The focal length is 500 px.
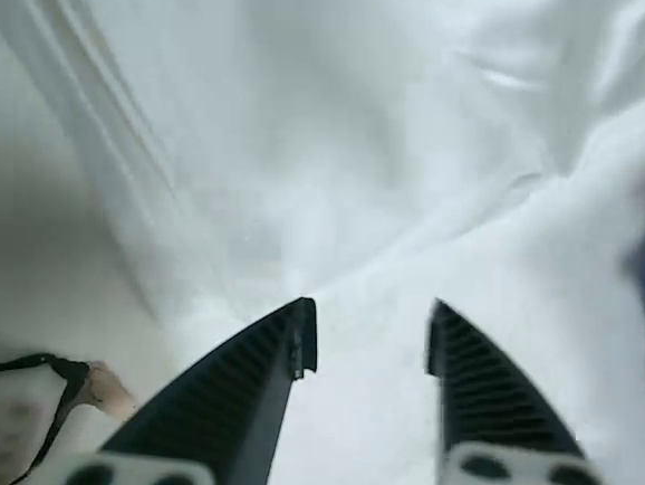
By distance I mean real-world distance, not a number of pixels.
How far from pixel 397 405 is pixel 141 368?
91 millimetres

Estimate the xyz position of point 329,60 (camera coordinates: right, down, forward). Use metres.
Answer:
(0.002, -0.054, 0.150)

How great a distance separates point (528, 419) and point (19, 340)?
15.0 centimetres

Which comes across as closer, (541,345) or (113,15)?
(113,15)

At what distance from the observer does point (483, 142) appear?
16.2 centimetres

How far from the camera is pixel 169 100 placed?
14.8 centimetres

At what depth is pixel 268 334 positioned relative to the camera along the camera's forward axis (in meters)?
0.119

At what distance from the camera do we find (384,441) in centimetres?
18.8

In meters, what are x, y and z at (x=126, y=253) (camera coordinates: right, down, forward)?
(-0.060, 0.003, 0.158)

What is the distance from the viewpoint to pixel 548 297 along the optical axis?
18.0 centimetres

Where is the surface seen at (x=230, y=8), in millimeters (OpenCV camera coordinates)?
(-26, -66, 143)

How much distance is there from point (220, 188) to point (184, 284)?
0.033 m

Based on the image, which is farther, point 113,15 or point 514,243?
point 514,243

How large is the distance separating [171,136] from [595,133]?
13.7cm

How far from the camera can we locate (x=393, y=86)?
15.4 centimetres

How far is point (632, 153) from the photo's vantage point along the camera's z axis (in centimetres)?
16.9

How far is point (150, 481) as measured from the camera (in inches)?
2.84

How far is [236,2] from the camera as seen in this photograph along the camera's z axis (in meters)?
0.143

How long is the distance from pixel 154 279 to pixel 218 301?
0.021 meters

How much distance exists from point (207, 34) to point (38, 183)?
0.213 feet
